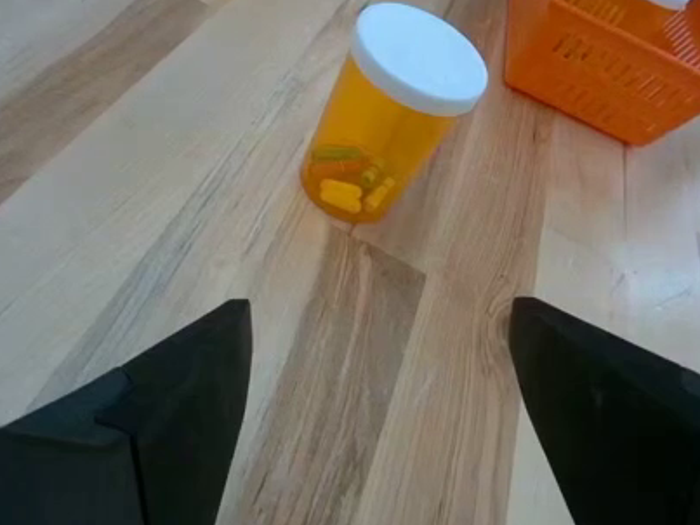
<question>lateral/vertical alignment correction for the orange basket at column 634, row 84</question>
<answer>Correction is 5.5 in right and 1.1 in up.</answer>
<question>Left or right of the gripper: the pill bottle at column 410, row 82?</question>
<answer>Confirmed: right.</answer>
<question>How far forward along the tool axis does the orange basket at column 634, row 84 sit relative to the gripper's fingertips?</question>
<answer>7.6 in more.</answer>
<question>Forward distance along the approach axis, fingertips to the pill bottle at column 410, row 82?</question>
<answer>Approx. 2.7 in.</answer>
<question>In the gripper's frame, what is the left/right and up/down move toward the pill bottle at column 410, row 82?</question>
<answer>It's 0.4 in right and 1.5 in up in the gripper's frame.</answer>
